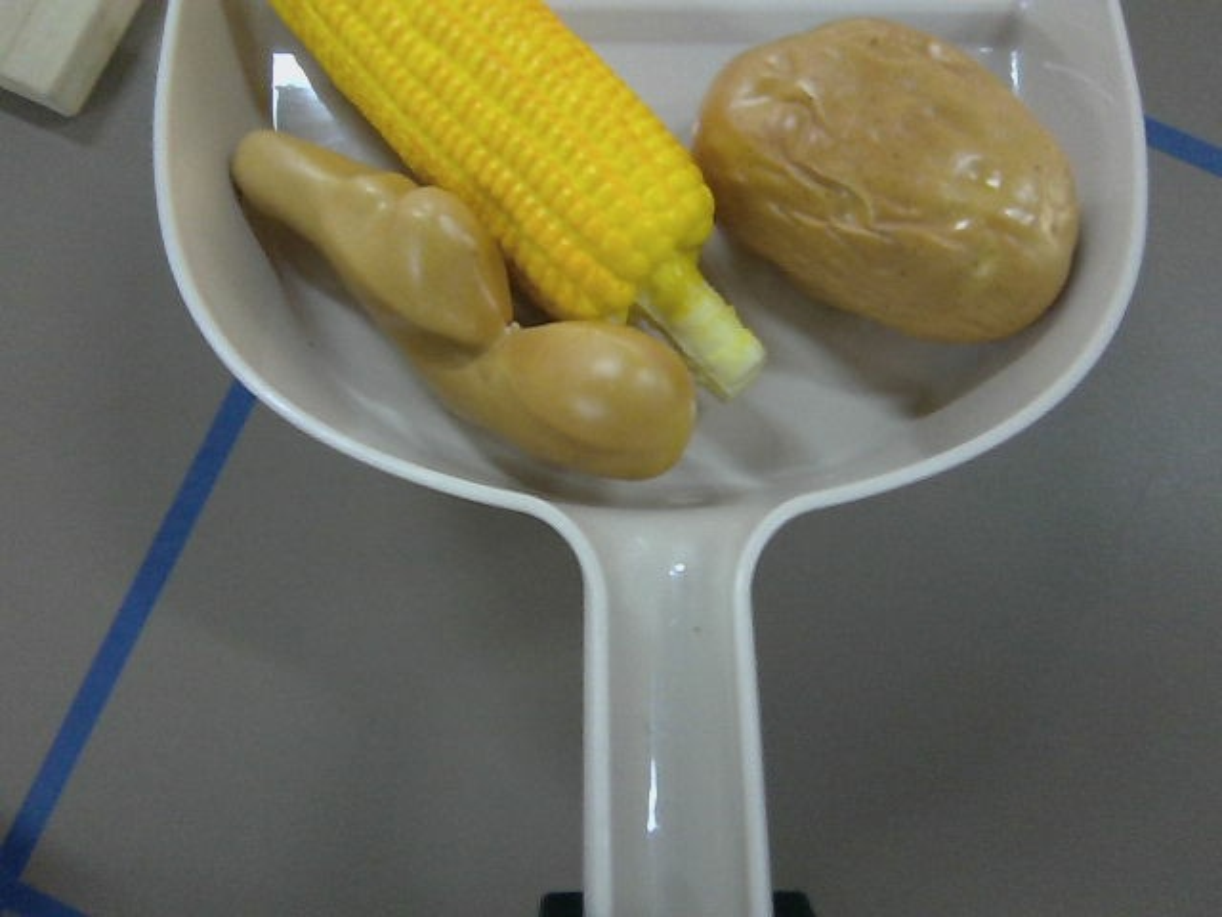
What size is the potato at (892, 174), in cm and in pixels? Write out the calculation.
Real size ≈ 9.2 cm
Edge pixels: (704, 105), (1075, 241)
Size in the image = √((1075 - 704)² + (241 - 105)²) = 395 px
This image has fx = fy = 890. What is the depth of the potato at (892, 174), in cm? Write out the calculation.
Distance = focal length × real size / size in the image = 890 × 9.2 / 395 = 20.7 cm
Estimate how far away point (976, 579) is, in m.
0.291
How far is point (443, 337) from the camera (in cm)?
20.4
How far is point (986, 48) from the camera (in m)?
0.249
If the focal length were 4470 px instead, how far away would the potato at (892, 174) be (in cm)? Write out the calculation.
Distance = focal length × real size / size in the image = 4470 × 9.2 / 395 = 104.1 cm
